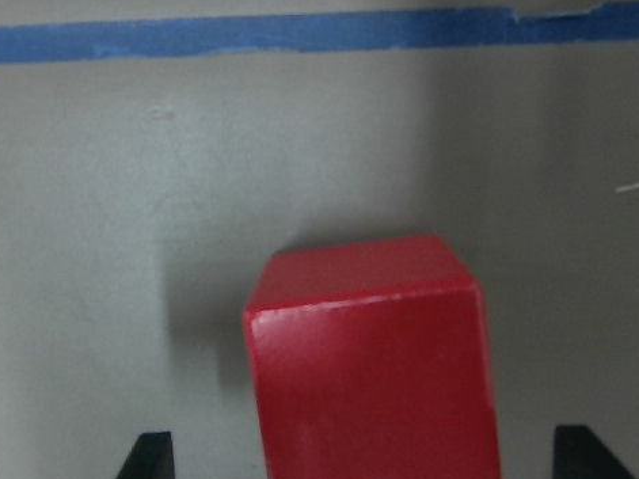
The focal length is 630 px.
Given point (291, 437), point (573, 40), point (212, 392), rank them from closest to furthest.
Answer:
point (291, 437) → point (573, 40) → point (212, 392)

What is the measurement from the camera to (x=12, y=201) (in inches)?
6.94

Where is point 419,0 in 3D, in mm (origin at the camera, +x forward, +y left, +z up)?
(164, -26, 63)

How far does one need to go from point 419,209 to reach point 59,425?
124mm

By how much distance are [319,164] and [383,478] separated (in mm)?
82

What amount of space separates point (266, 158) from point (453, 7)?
0.064 m

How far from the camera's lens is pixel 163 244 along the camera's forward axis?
0.584 ft

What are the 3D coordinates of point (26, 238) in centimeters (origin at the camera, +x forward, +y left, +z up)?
(17.8, 8.4, 0.0)

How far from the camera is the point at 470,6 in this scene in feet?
0.539

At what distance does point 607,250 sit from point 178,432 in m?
0.134

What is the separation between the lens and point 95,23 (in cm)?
16.7

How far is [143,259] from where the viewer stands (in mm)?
179

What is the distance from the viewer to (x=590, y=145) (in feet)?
0.560

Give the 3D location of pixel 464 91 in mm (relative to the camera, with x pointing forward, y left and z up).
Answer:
(169, -39, 40)

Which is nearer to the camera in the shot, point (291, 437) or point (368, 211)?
point (291, 437)

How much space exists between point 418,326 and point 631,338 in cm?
8.8

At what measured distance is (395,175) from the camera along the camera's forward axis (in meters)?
0.173

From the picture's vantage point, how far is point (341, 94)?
6.66 inches

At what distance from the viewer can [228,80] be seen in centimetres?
16.9

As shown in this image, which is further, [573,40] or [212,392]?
[212,392]

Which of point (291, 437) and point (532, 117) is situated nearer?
point (291, 437)

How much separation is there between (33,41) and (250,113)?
2.43 inches

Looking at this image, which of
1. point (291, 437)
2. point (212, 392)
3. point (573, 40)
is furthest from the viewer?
point (212, 392)
